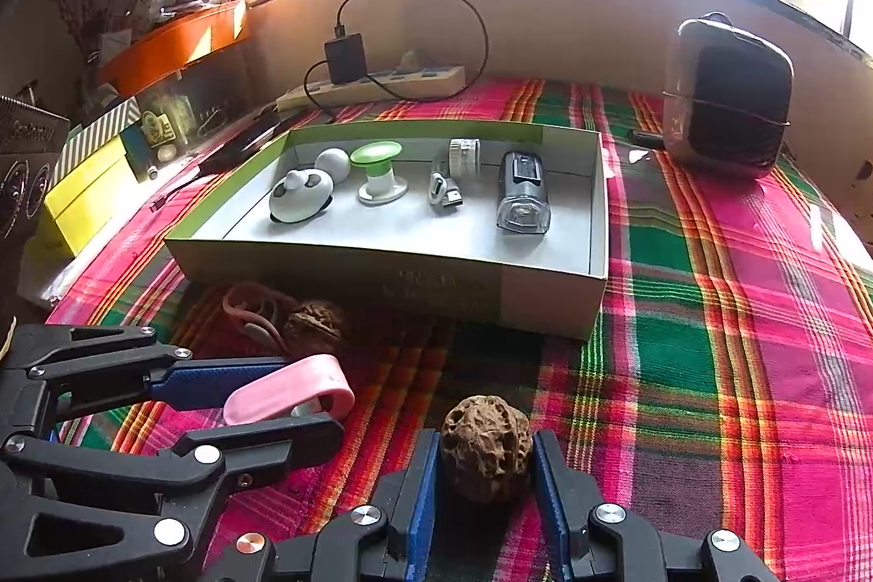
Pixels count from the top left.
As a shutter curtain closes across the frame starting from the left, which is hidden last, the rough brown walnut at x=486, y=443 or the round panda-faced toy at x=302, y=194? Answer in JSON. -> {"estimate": "the rough brown walnut"}
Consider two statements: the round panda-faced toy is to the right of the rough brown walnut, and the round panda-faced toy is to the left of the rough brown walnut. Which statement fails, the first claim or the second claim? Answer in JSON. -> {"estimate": "the first claim"}
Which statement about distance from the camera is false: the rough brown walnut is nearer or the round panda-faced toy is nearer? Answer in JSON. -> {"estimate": "the round panda-faced toy is nearer"}
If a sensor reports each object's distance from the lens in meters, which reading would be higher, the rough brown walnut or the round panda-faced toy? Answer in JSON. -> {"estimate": "the round panda-faced toy"}
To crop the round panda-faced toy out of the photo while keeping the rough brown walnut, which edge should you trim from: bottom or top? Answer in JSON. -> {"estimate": "top"}
